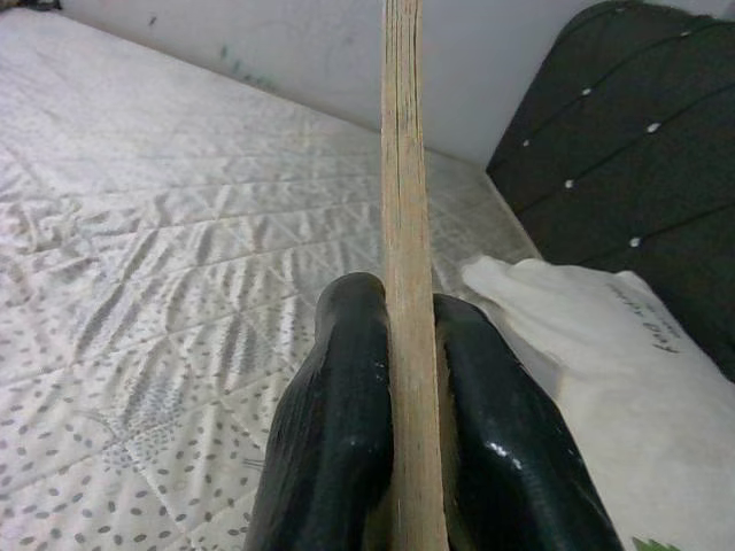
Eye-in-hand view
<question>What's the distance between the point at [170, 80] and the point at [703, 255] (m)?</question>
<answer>about 1.120 metres</answer>
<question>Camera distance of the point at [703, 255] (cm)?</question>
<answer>about 71.6 centimetres</answer>
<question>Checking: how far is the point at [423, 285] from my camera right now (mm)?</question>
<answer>about 79 millimetres</answer>
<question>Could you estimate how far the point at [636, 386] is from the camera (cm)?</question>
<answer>about 51.0 centimetres</answer>
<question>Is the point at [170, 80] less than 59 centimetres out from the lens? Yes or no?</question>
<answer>no</answer>
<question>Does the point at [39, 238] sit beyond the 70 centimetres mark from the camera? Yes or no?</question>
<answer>no</answer>
